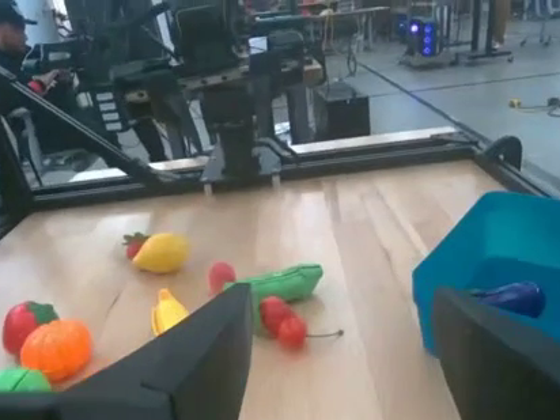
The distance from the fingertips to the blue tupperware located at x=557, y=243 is thirty-eight centimetres.
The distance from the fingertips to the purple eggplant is twenty-nine centimetres.
